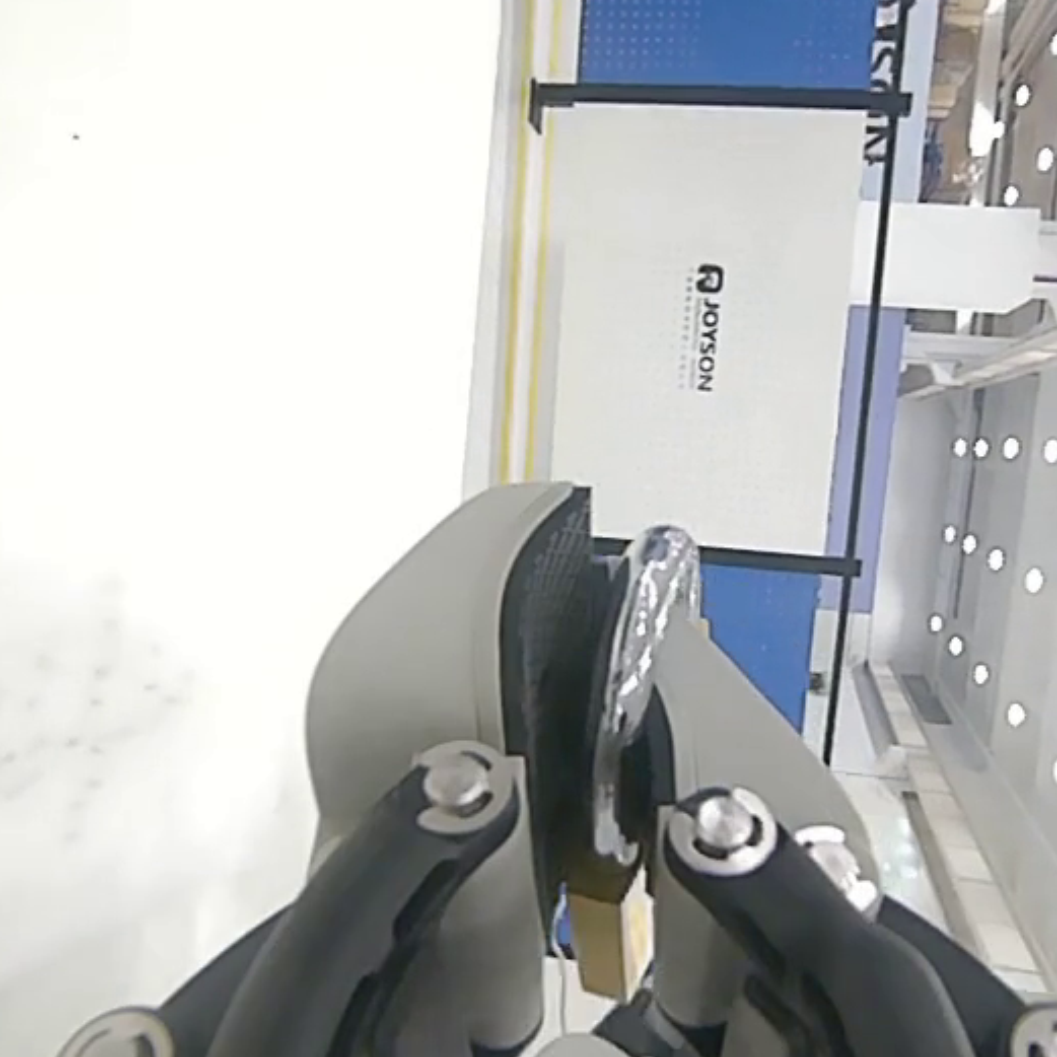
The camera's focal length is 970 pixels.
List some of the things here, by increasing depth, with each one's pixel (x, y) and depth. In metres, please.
1. white partition panel: [702, 254]; 3.118 m
2. blue partition panel: [761, 619]; 3.307 m

